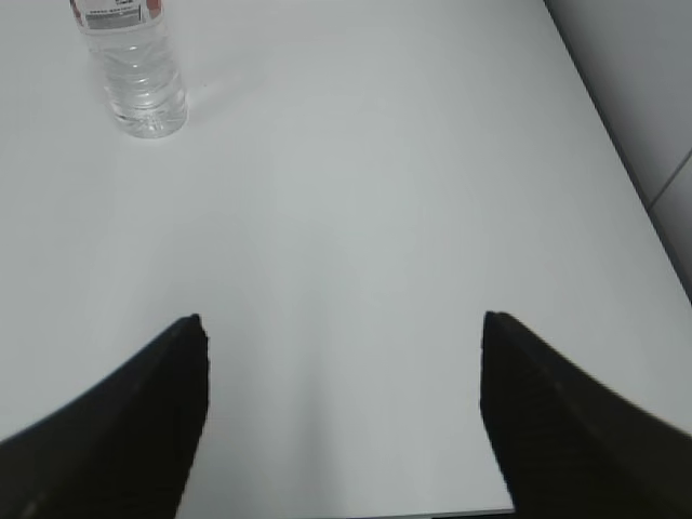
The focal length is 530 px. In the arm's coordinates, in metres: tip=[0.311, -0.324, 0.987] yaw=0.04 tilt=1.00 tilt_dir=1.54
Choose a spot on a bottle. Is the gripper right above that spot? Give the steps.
Bottle: pixel (125, 35)
Where the gripper would land: (296, 495)
Gap right in the image ≈ -0.136 m
Gap up in the image ≈ 0.290 m
Image right, in the arm's axes = (cos(yaw), sin(yaw)) = (cos(0.04), sin(0.04)) = (0.999, 0.040)
Image up, in the arm's axes = (-sin(yaw), cos(yaw)) = (-0.040, 0.999)
Move = gap right × image right + gap up × image up = -0.136 × (0.999, 0.040) + 0.290 × (-0.040, 0.999) = (-0.147, 0.284) m
Goal = tip + move = (0.311, -0.324) + (-0.147, 0.284) = (0.164, -0.040) m
Length of the move = √((-0.147)² + 0.284²) = 0.320 m
Lined up (within 0.02 m)? 0.320 ≥ 0.02, so no
